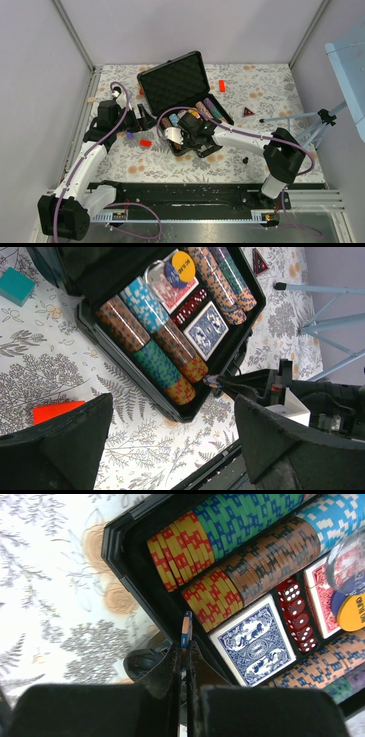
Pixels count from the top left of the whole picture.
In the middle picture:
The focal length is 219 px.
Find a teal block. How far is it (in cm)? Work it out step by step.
Location: (15, 285)
Edge pixels: (6, 298), (23, 274)
Apparent size = √((23 − 6)² + (298 − 274)²) = 29 px
Physical size ≈ 3.1 cm
Distance = focal length × physical size ÷ apparent size = 219 × 3.1 ÷ 29 = 23.4 cm
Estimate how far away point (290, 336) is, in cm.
61.0
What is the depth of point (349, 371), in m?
0.72
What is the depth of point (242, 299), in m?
0.40
